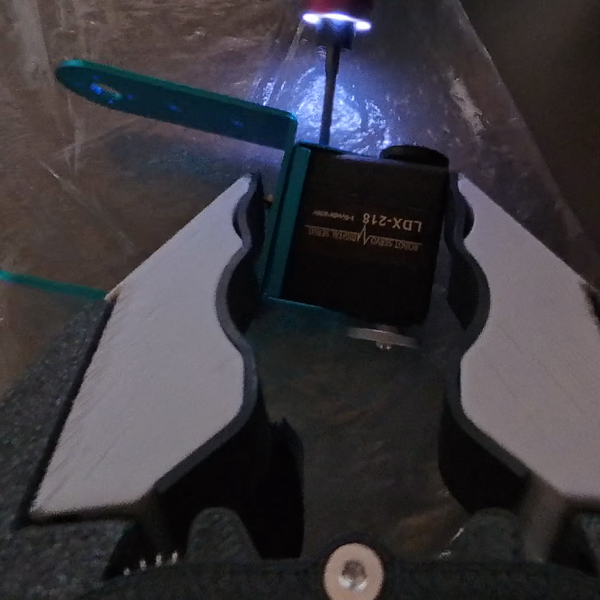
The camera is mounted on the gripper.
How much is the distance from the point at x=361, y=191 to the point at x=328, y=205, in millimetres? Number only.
9
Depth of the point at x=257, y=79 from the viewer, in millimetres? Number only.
169
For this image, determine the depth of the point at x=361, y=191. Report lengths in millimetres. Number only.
136
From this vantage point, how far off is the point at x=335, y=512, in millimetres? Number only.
149
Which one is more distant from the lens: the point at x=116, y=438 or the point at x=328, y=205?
point at x=328, y=205
